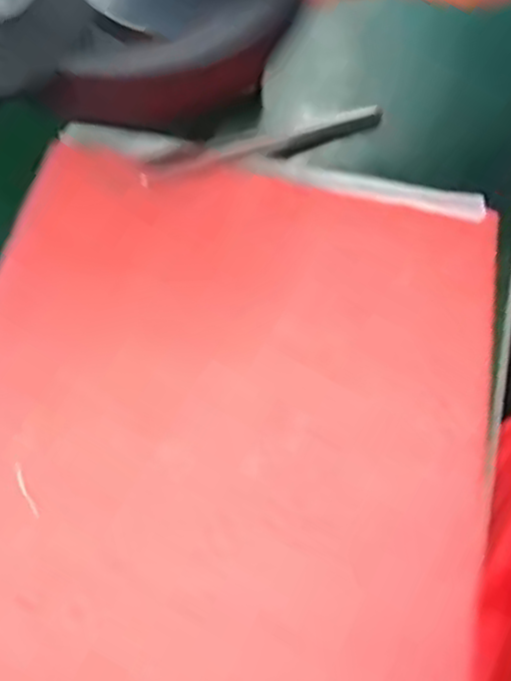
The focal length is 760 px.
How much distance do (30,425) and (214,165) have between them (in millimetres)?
146

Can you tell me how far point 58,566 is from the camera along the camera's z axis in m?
0.318

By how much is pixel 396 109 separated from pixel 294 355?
0.249m

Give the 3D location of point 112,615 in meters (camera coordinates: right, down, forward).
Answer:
(-0.056, 0.107, 0.313)

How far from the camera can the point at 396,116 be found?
0.514 metres

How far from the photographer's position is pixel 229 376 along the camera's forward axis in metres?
0.341

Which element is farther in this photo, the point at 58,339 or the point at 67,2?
the point at 58,339

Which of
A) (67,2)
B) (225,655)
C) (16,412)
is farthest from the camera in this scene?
(16,412)

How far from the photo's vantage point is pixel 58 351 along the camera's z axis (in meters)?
0.346

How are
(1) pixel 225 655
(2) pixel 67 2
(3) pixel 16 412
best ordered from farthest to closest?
(3) pixel 16 412 → (1) pixel 225 655 → (2) pixel 67 2

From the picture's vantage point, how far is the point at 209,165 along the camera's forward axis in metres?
0.365

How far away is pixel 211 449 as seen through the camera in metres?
0.332

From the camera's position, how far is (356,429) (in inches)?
13.26

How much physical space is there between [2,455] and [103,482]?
0.045 m

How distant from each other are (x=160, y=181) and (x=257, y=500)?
0.154 meters

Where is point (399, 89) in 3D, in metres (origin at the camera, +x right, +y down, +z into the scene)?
(0.098, -0.171, 0.501)

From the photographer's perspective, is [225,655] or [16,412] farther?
[16,412]

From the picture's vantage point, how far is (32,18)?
0.237m

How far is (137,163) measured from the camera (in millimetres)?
363

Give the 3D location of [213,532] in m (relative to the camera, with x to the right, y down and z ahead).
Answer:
(-0.017, 0.078, 0.322)

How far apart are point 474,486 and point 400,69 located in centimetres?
29.3

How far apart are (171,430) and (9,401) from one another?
7.2cm

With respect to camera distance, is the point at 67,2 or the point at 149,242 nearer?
the point at 67,2
